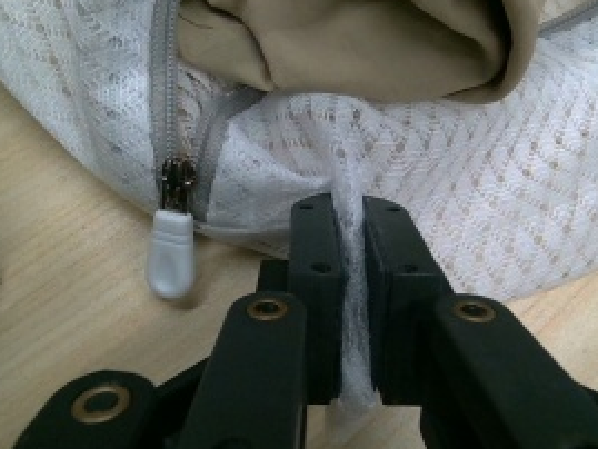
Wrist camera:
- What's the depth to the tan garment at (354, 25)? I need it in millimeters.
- 84 millimeters.
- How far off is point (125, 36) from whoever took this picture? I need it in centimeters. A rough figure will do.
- 8 centimeters.
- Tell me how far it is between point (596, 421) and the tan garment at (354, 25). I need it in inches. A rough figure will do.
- 3 inches.
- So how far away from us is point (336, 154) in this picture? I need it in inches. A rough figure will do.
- 4 inches.
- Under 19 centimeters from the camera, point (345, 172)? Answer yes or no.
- Yes.
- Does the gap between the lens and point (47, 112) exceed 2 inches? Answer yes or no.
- Yes.
